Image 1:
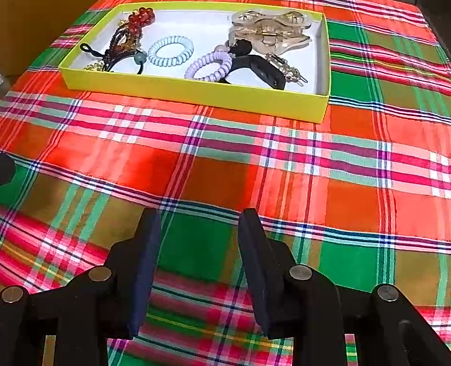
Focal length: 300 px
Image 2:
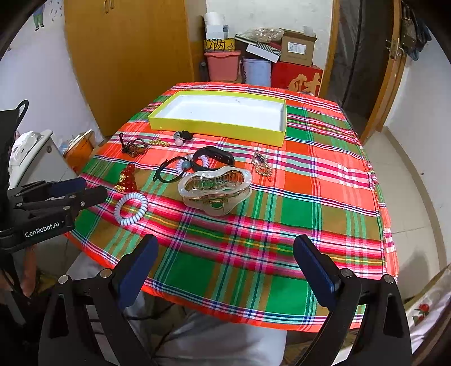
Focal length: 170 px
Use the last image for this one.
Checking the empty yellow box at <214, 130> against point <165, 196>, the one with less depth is point <165, 196>.
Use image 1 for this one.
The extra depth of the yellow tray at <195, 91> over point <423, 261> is 2.7in.
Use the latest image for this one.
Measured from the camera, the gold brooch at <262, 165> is 10.5in away.
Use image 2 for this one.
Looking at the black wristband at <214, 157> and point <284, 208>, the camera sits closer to point <284, 208>.
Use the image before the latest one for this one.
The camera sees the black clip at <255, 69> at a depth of 10.9in.
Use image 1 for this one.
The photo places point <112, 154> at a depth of 9.6in.
